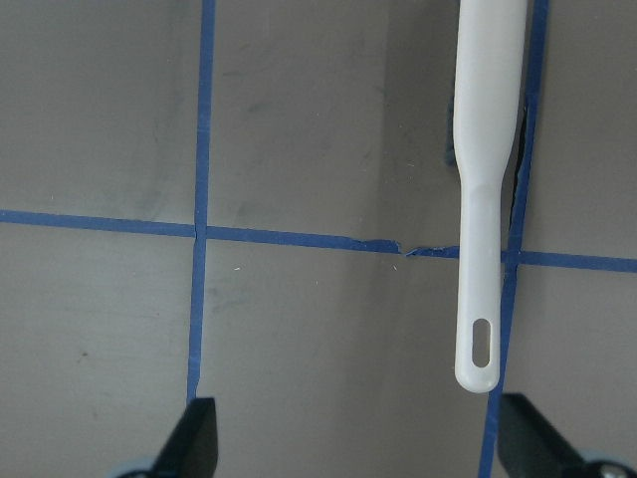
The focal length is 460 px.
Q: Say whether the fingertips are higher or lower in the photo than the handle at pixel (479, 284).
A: lower
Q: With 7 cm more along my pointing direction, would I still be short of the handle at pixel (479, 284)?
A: yes
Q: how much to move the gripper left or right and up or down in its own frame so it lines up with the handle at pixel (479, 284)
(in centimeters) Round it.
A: right by 8 cm; up by 2 cm
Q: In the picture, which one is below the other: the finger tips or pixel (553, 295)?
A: the finger tips
